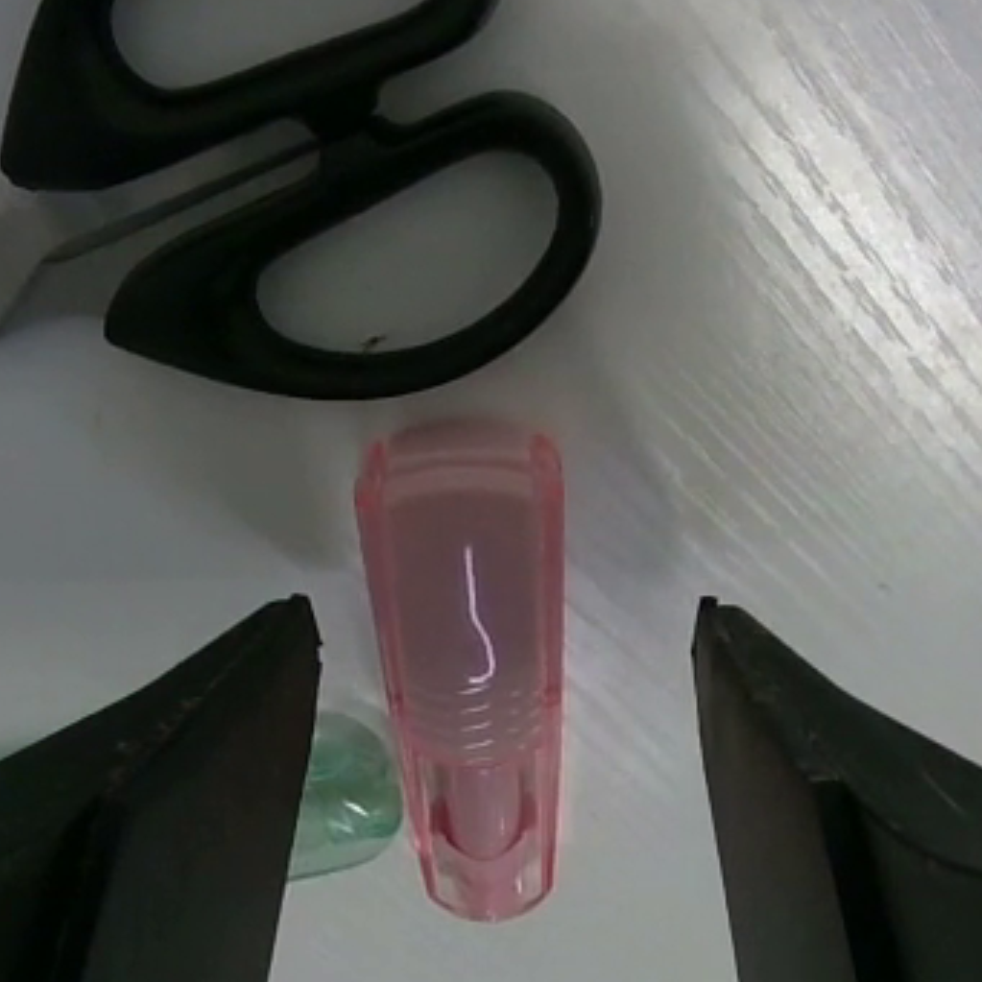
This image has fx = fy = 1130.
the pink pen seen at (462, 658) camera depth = 157 mm
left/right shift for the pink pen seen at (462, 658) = 6 mm to the left
